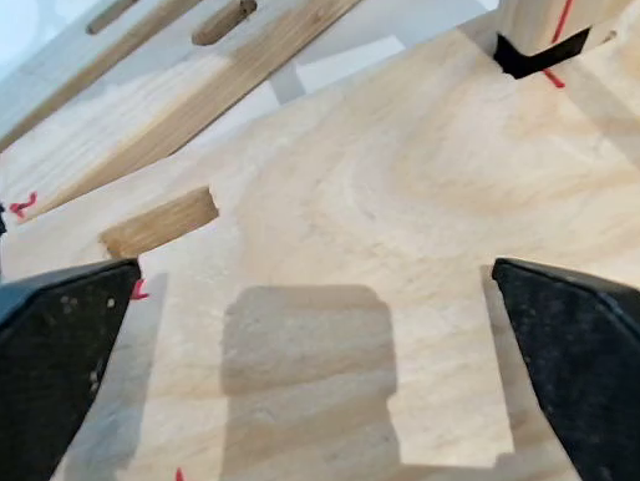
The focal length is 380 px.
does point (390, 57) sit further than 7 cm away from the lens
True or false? True.
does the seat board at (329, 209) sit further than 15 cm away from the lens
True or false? False.
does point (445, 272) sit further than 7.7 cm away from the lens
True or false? True.
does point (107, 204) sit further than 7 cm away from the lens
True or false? True.
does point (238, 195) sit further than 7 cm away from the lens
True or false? True.
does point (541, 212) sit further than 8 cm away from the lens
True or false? True.
